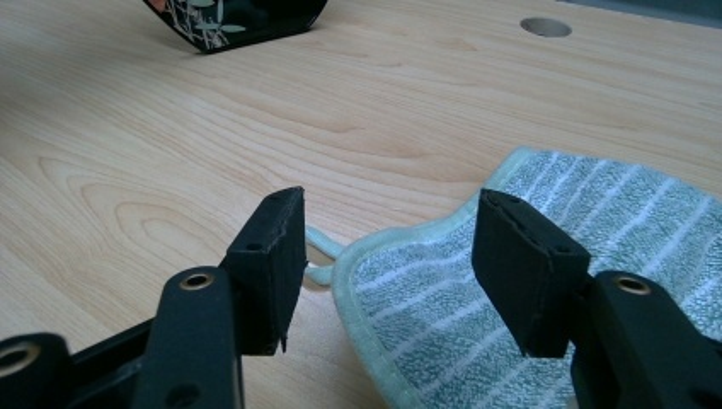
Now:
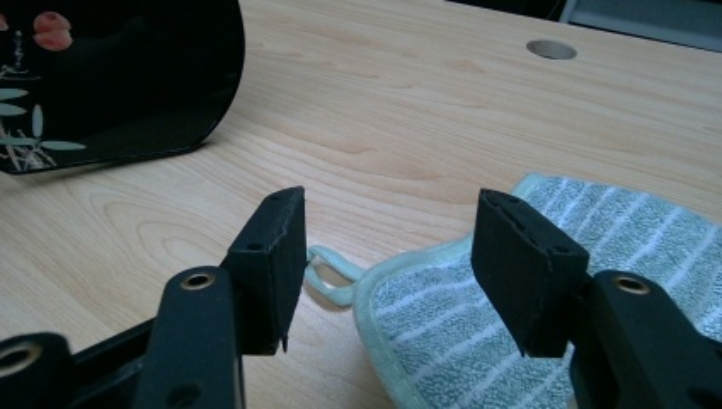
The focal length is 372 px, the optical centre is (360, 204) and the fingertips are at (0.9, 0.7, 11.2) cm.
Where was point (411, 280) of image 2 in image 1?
[394, 256]
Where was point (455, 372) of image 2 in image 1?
[436, 348]
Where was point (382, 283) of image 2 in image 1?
[363, 259]
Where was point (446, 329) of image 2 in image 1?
[429, 305]
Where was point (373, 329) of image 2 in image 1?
[352, 305]
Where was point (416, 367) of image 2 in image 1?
[395, 343]
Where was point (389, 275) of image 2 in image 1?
[370, 251]
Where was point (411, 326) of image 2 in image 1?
[392, 302]
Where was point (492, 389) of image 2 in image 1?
[475, 365]
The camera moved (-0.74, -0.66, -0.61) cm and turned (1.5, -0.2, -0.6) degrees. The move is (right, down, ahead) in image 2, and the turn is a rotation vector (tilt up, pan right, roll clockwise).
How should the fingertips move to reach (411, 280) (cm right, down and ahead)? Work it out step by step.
Match in image 1: (394, 256)
Lens distortion: small
Without the rotation = (394, 256) rotated by (-1.5, 0.2, 0.6) degrees = (395, 266)
Disparity in x = 395 − 411 = -16 px
Pixels from centre = 395 − 360 = 35 px
Depth = (focal length × move right − pixels from centre × move ahead) / disparity = (372 × (-0.74) − 35 × (-0.61)) / (-16) = (-275.28 − (-21.35)) / (-16) = -253.93 / (-16) = 15.9 cm
Right of the camera = (x − centre x) × depth / focal length = (411 − 360) × 15.9 / 372 = 2.2 cm
Down from the camera = (y − centre y) × depth / focal length = (280 − 204) × 15.9 / 372 = 3.2 cm
From the fingertips = (right, down, depth) − fingertips = (2.2, 3.2, 15.9) − (0.9, 0.7, 11.2) = (1.3, 2.5, 4.7) cm
If I closed now, would that point be between the fingertips? no
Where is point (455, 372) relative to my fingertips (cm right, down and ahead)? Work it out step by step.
Match in image 1: (436, 348)
Lens distortion: small
Without the rotation = (436, 348) rotated by (-1.5, 0.2, 0.6) degrees = (437, 360)
Disparity in x = 437 − 455 = -18 px
Pixels from centre = 437 − 360 = 77 px
Depth = (focal length × move right − pixels from centre × move ahead) / disparity = (372 × (-0.74) − 77 × (-0.61)) / (-18) = (-275.28 − (-46.97)) / (-18) = -228.31 / (-18) = 12.7 cm
Right of the camera = (x − centre x) × depth / focal length = (455 − 360) × 12.7 / 372 = 3.2 cm
Down from the camera = (y − centre y) × depth / focal length = (372 − 204) × 12.7 / 372 = 5.7 cm
From the fingertips = (right, down, depth) − fingertips = (3.2, 5.7, 12.7) − (0.9, 0.7, 11.2) = (2.3, 5.0, 1.5) cm
If I closed now, would that point be between the fingertips? no
